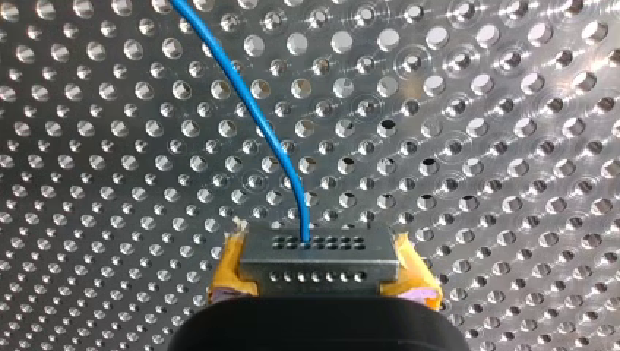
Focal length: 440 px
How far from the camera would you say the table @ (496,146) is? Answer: 20 cm.
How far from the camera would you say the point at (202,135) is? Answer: 23 cm.
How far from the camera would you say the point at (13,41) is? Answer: 22 cm.
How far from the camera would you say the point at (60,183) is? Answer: 26 cm.
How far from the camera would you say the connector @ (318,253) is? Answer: 12 cm.
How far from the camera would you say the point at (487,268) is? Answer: 24 cm.
